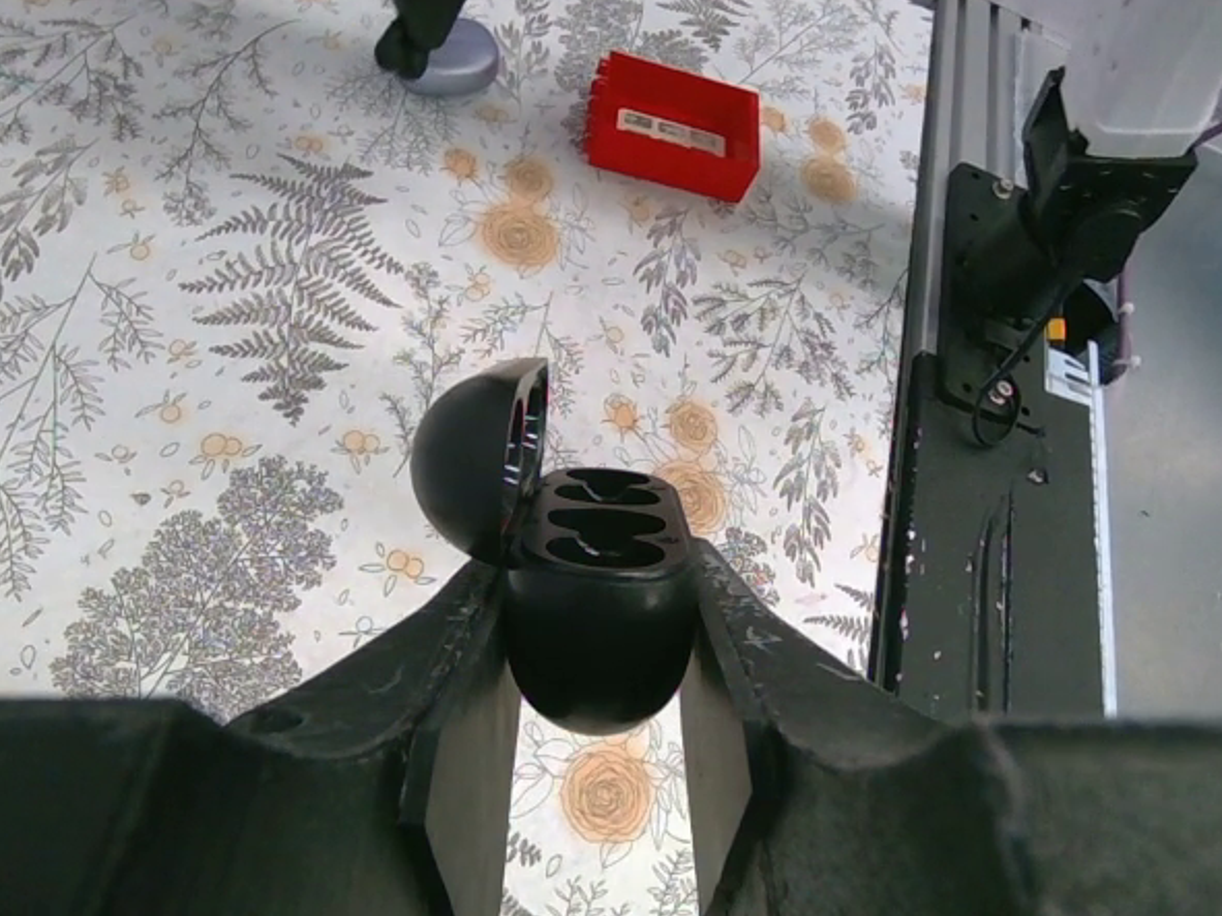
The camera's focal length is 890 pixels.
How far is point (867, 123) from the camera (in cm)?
61.6
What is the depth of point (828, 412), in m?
0.50
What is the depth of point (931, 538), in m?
0.48
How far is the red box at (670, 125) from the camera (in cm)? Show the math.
True size: about 10.6 cm
Endpoints: (587, 104), (759, 149)
Size in the image = sqrt((759 - 587)^2 + (149 - 104)^2) = 178 px
Depth = focal length * true size / size in the image = 890 * 10.6 / 178 = 53.0 cm
